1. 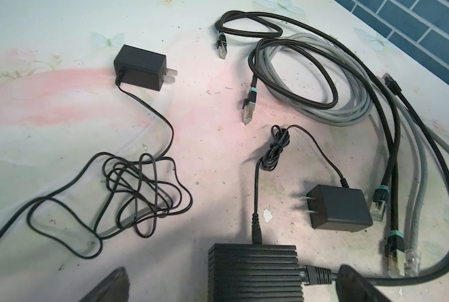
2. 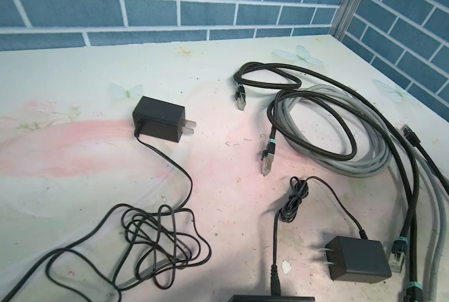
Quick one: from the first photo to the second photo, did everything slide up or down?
down
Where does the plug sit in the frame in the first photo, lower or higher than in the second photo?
higher
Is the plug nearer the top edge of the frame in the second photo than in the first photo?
no
